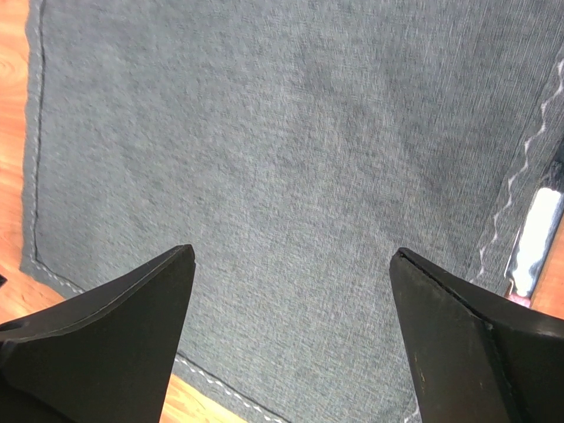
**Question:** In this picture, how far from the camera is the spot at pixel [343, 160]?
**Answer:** The camera is 26.0 centimetres from the spot at pixel [343, 160].

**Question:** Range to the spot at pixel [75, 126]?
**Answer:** I'd say 39.3 centimetres.

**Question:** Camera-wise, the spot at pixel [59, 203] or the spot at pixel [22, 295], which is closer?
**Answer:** Pretty sure it's the spot at pixel [59, 203].

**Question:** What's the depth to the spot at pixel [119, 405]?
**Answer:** 8.9 centimetres.

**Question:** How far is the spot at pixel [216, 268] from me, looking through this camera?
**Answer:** Estimated at 33.2 centimetres.

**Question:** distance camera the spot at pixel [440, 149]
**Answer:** It's roughly 23.0 centimetres from the lens.

